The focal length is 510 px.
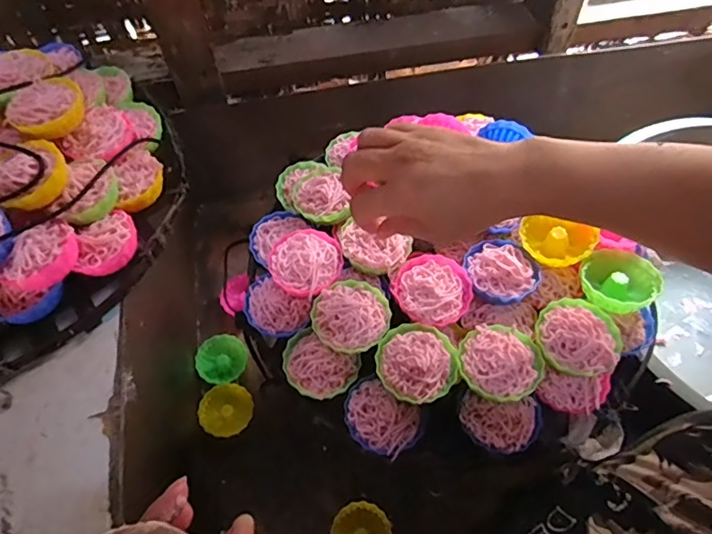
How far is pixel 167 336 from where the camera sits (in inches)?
21.13

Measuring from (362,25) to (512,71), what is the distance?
0.235m

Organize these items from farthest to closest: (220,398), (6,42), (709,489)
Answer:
(6,42) → (220,398) → (709,489)

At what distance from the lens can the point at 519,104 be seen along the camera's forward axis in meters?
0.732

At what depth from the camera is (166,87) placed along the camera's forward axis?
707mm

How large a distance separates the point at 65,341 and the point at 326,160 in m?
0.285

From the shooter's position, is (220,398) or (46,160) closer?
(46,160)

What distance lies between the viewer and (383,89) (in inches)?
27.79

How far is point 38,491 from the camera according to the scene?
1.157 feet

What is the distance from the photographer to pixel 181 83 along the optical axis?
2.138ft

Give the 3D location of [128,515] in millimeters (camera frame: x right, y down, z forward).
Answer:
(-156, 171, 351)

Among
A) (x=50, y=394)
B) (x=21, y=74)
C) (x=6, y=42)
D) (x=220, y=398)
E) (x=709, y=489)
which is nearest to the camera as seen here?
(x=709, y=489)

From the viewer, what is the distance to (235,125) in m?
0.707

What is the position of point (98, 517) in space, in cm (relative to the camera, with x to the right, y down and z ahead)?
(-17.2, 16.7, 34.1)

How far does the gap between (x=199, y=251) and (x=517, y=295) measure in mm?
477

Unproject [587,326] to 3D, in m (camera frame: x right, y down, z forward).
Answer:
(0.173, 0.045, 0.383)

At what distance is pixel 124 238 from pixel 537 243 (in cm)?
35.1

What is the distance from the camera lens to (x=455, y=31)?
767 millimetres

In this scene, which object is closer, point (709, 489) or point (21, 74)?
point (709, 489)

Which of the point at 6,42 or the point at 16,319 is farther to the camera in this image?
the point at 6,42

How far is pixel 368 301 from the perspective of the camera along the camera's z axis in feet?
1.336

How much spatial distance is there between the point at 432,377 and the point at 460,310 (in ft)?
0.204

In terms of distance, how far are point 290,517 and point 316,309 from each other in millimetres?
285
